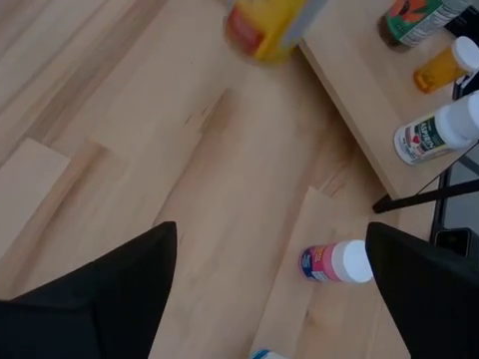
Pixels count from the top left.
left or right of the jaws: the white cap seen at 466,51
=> right
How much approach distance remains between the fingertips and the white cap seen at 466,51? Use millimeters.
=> about 323 mm
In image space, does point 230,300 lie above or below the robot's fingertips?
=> below
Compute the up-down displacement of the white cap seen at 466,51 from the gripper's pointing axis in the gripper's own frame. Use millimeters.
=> up: 73 mm
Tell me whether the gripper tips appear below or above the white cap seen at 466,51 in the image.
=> below
